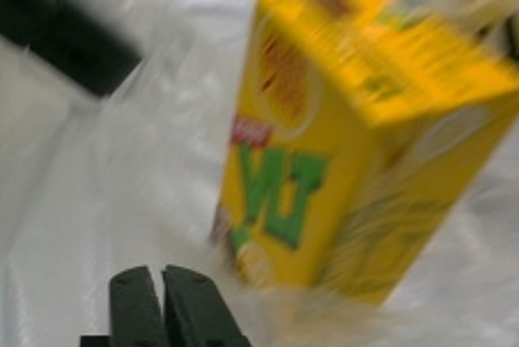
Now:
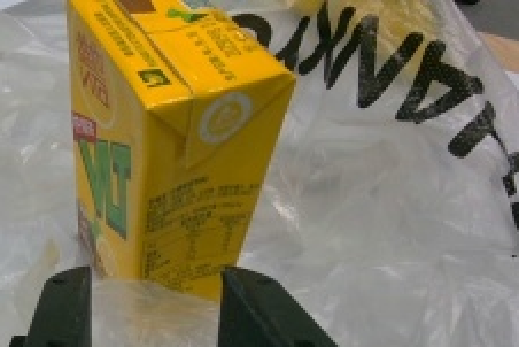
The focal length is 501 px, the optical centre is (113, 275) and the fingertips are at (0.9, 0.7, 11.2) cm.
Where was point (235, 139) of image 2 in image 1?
[447, 154]
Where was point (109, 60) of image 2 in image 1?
[316, 65]
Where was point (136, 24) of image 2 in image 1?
[347, 27]
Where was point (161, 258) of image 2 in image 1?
[332, 271]
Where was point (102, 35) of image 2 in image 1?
[310, 39]
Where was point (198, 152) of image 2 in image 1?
[408, 167]
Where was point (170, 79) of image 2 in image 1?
[399, 89]
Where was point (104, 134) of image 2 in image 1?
[283, 141]
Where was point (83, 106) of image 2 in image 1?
[256, 111]
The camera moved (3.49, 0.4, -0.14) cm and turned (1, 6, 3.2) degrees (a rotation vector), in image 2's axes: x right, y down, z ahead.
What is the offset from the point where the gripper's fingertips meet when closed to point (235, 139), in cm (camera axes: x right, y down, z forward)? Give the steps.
Match in image 1: (447, 154)
Lens distortion: small
Without the rotation = (447, 154) rotated by (-1, -6, -3.2) degrees = (368, 154)
Disparity in x = 368 − 235 = 133 px
Pixels from centre = 368 − 113 = 255 px
Depth = (focal length × move right − pixels from centre × move ahead) / disparity = (501 × 3.49 − 255 × (-0.14)) / 133 = (1748.49 − (-35.7)) / 133 = 1784.19 / 133 = 13.4 cm
Right of the camera = (x − centre x) × depth / focal length = (235 − 113) × 13.4 / 501 = 3.3 cm
Down from the camera = (y − centre y) × depth / focal length = (139 − 275) × 13.4 / 501 = -3.6 cm
From the fingertips = (right, down, depth) − fingertips = (3.3, -3.6, 13.4) − (0.9, 0.7, 11.2) = (2.4, -4.3, 2.2) cm
Between the fingers? no
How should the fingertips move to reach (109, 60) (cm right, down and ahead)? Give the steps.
Match in image 1: (316, 65)
Lens distortion: small
Without the rotation = (316, 65) rotated by (-1, -6, -3.2) degrees = (245, 73)
Disparity in x = 245 − 109 = 136 px
Pixels from centre = 245 − 113 = 132 px
Depth = (focal length × move right − pixels from centre × move ahead) / disparity = (501 × 3.49 − 132 × (-0.14)) / 136 = (1748.49 − (-18.48)) / 136 = 1766.97 / 136 = 13.0 cm
Right of the camera = (x − centre x) × depth / focal length = (109 − 113) × 13.0 / 501 = -0.1 cm
Down from the camera = (y − centre y) × depth / focal length = (60 − 275) × 13.0 / 501 = -5.6 cm
From the fingertips = (right, down, depth) − fingertips = (-0.1, -5.6, 13.0) − (0.9, 0.7, 11.2) = (-1.0, -6.3, 1.8) cm
Between the fingers? no
